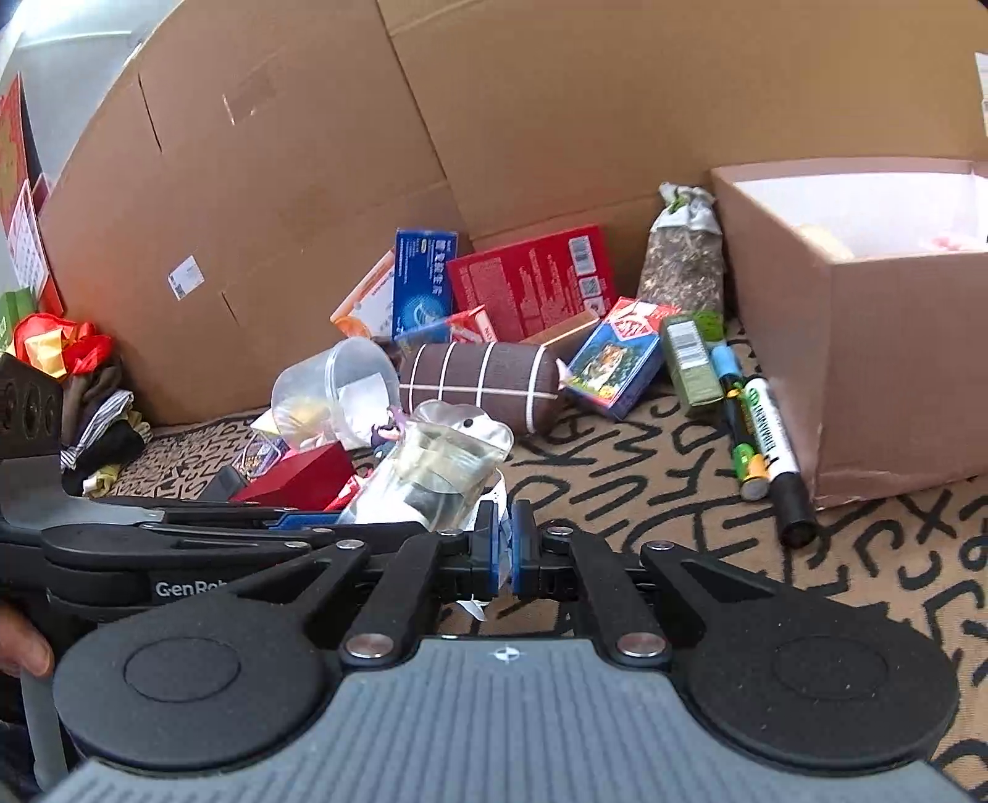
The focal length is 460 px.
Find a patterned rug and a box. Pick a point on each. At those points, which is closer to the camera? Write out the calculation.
Patterned rug: at (653, 475), depth ~ 24.4 cm
Box: at (423, 296), depth ~ 42.3 cm
Depths: 24.4 < 42.3
Closer to the camera: patterned rug
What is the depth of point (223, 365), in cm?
57.7
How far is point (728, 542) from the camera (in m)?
0.187
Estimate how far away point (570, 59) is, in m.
0.303
